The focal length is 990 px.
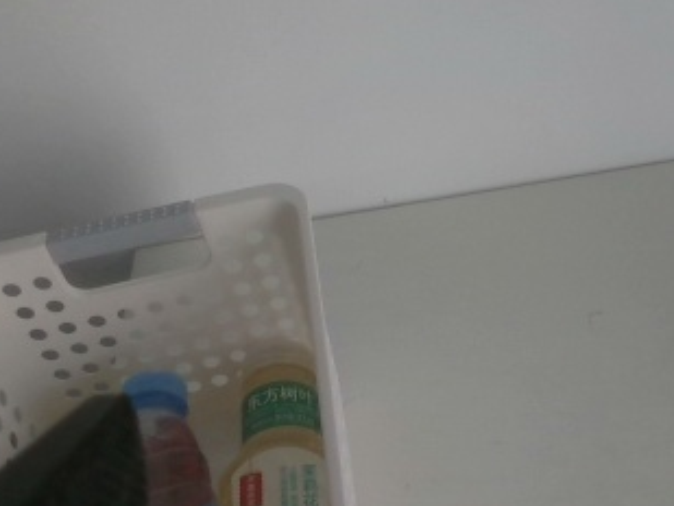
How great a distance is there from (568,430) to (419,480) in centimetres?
8.4

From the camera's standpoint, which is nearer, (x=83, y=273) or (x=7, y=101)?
(x=83, y=273)

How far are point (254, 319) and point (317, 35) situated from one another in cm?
16.7

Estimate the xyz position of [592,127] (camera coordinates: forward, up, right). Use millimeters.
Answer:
(624, 81, 165)

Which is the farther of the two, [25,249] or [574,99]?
[574,99]

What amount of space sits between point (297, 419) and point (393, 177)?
0.721 ft

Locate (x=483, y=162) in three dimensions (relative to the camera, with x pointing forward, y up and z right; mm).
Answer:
(645, 60, 96)

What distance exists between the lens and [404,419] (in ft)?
1.828

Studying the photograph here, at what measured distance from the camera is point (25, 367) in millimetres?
548

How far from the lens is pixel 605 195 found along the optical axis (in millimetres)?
645

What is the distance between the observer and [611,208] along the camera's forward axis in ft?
2.081

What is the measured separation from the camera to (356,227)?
674 millimetres

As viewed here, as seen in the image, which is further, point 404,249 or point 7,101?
point 404,249

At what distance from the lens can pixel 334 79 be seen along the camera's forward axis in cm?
59.3

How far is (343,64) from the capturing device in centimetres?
58.5

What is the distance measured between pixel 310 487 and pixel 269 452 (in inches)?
1.27

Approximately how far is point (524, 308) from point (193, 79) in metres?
0.242

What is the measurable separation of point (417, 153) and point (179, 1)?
181 millimetres

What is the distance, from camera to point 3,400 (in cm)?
53.1

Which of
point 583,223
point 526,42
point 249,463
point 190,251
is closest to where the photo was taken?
point 249,463

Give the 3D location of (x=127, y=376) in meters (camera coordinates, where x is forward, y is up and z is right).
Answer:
(0.565, -0.068, -0.115)

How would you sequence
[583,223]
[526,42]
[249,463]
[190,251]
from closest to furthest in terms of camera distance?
1. [249,463]
2. [190,251]
3. [526,42]
4. [583,223]

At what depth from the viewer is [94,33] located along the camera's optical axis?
56.8 cm
